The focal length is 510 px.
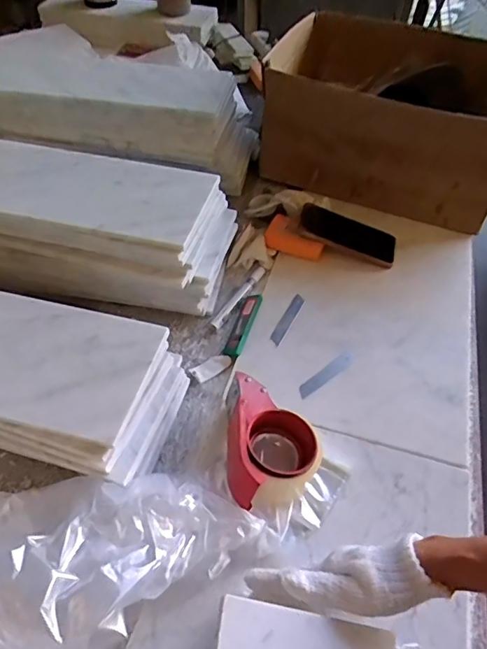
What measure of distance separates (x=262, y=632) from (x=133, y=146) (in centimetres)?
76.1

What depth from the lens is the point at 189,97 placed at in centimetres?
87.9

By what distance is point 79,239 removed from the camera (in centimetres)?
64.0

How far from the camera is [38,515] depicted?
506 mm

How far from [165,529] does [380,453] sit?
266mm

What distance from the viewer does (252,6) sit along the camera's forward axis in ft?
7.842

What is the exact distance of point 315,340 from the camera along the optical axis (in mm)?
718

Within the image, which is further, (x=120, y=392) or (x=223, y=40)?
(x=223, y=40)

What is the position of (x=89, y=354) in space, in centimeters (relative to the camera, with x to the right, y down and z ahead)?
(-16.8, 3.3, 55.5)

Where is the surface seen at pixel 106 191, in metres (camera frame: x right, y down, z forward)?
(-0.183, -0.178, 0.679)

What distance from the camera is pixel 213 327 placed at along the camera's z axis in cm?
73.1

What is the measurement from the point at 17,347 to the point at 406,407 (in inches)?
18.27

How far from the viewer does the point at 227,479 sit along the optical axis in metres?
0.561

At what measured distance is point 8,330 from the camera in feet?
1.853

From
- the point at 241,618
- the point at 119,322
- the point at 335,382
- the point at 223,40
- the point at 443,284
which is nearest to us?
the point at 241,618

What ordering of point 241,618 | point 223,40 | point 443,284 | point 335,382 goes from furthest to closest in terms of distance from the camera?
point 223,40, point 443,284, point 335,382, point 241,618

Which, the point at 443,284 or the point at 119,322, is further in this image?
the point at 443,284

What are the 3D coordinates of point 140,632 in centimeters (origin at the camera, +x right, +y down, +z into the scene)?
(-9.6, 28.8, 47.6)

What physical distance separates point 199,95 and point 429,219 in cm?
45.3

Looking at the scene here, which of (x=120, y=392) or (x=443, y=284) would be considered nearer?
(x=120, y=392)

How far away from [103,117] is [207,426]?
0.588 metres

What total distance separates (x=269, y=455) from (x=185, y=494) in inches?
4.60

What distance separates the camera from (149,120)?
0.876 metres
